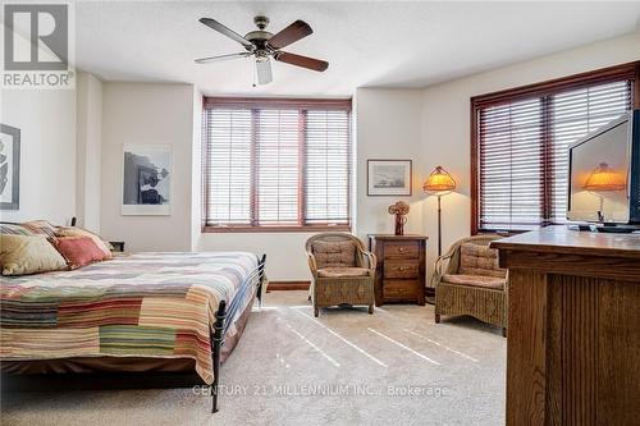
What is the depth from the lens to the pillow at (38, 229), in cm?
289.7
